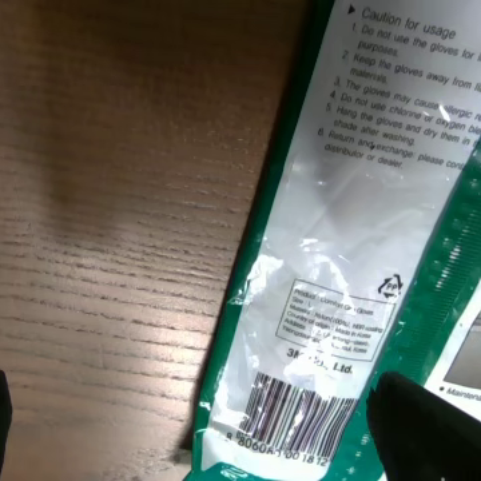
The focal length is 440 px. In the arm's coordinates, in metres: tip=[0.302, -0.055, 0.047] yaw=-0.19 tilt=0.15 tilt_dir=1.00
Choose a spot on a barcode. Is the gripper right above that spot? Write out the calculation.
Barcode: at (295, 421)
Where the gripper would land: (175, 286)
Offset right in the picture ~ 0.043 m
Offset up in the picture ~ -0.050 m
Picture right, in the arm's axes = (cos(yaw), sin(yaw)) = (cos(-0.19), sin(-0.19)) = (0.982, -0.189)
Picture up, in the arm's axes = (-sin(yaw), cos(yaw)) = (0.189, 0.982)
Move = offset right * picture right + offset up * picture up = 0.043 * (0.982, -0.189) + (-0.050) * (0.189, 0.982) = (0.033, -0.057) m
Target = tip + move = (0.302, -0.055) + (0.033, -0.057) = (0.335, -0.112) m
Length of the move = sqrt(0.033**2 + (-0.057)**2) = 0.066 m
Lined up (within 0.02 m)? 0.066 >= 0.02, so no
